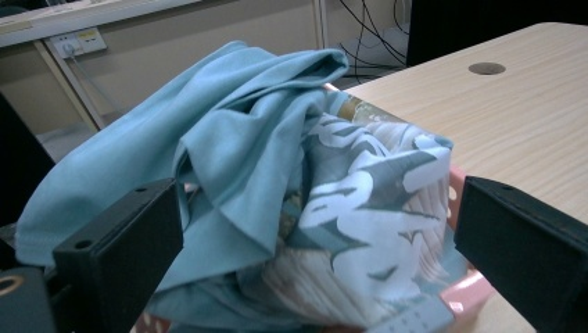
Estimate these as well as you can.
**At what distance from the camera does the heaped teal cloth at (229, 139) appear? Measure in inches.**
roughly 5.2 inches

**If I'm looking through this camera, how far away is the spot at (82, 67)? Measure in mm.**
roughly 1247 millimetres

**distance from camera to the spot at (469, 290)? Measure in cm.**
roughly 12.9 centimetres

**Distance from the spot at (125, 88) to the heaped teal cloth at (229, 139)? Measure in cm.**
roughly 146.8 centimetres

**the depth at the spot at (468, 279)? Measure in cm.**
roughly 13.3 centimetres

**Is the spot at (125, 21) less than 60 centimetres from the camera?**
nope

